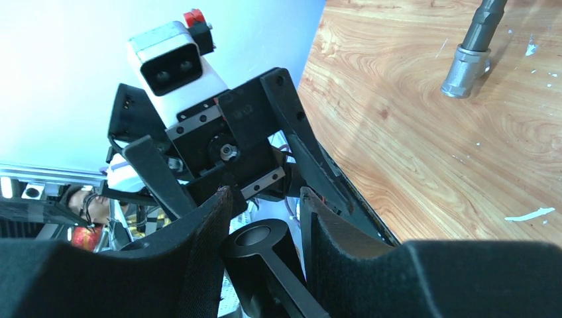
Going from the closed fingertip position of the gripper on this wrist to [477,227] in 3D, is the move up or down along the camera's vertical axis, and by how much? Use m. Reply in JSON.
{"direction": "down", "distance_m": 0.044}

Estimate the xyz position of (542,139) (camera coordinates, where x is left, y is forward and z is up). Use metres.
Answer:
(-0.204, 0.218, 0.014)

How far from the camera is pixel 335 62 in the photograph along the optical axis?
0.546 meters

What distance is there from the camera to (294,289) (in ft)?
0.275

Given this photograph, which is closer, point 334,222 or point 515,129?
point 334,222

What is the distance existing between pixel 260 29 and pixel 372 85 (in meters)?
0.359

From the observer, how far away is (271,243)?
10.6cm

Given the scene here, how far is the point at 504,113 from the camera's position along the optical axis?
0.806ft

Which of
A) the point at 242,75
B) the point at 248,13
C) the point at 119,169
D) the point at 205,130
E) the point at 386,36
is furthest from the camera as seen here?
the point at 242,75

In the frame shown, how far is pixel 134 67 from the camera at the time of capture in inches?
7.57

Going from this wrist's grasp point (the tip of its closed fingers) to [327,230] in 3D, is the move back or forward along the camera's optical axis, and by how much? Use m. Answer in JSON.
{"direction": "back", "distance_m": 0.062}

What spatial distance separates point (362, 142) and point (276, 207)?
1.079ft

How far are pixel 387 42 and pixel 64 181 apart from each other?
31.56 inches

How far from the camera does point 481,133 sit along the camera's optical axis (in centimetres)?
26.2

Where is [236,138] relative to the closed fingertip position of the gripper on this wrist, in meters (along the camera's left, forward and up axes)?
(0.029, 0.085, 0.035)

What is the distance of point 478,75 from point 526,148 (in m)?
0.075

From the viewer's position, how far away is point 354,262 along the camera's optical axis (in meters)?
0.042

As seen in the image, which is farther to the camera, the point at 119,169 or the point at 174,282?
the point at 119,169

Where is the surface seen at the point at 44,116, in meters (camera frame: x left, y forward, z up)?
(0.541, 0.650, 0.095)

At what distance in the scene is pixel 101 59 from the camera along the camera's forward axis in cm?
62.0

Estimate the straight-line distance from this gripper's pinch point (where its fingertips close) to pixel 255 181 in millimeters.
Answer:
112

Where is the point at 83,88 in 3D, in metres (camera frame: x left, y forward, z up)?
(0.441, 0.640, 0.156)

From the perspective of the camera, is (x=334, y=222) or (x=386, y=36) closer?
(x=334, y=222)

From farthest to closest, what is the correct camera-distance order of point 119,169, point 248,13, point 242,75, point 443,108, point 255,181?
point 242,75, point 248,13, point 119,169, point 443,108, point 255,181

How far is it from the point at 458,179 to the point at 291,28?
54.4 centimetres

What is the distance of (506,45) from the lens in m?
0.253

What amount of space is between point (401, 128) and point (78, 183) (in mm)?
778
